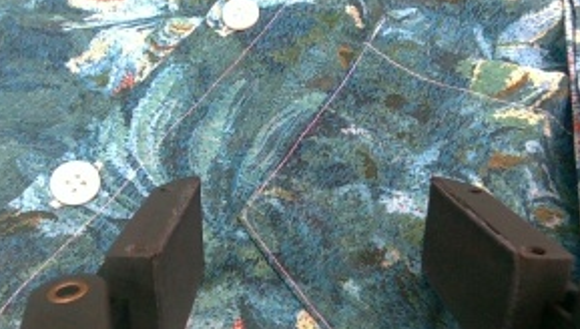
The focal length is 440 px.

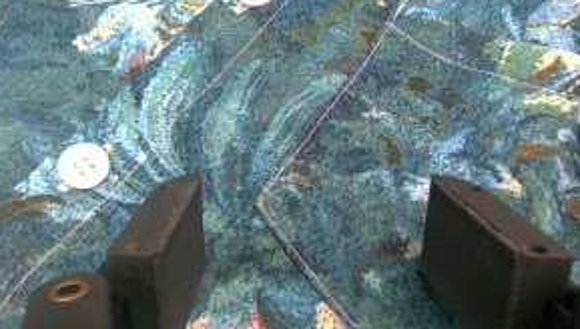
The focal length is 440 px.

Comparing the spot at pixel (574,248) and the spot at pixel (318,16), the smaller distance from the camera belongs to the spot at pixel (574,248).
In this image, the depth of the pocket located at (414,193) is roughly 8.7 cm.
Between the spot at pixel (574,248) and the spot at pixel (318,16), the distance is 7.4 cm.
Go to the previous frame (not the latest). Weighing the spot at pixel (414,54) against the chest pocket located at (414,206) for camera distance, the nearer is the chest pocket located at (414,206).
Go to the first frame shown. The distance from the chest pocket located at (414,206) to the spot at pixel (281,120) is 3.5 cm.
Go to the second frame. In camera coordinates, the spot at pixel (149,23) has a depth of 11.1 cm.
